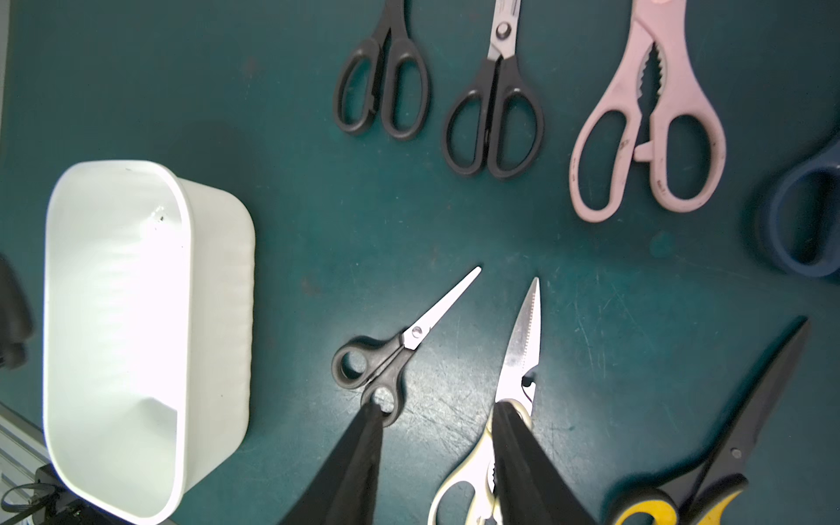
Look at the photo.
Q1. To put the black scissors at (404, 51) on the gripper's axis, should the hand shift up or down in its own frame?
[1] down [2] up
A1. [2] up

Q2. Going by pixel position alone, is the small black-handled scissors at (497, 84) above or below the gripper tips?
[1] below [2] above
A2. [2] above

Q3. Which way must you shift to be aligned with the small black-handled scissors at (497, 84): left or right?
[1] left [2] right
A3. [2] right

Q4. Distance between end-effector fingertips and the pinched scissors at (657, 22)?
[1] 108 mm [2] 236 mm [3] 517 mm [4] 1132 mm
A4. [2] 236 mm

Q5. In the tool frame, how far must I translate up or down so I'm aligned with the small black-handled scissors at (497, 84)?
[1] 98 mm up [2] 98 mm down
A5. [1] 98 mm up

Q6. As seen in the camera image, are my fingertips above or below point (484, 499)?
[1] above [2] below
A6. [1] above

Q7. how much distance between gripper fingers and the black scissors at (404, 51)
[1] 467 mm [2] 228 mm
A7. [2] 228 mm

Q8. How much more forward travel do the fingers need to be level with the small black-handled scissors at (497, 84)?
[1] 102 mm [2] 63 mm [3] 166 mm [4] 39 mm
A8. [3] 166 mm

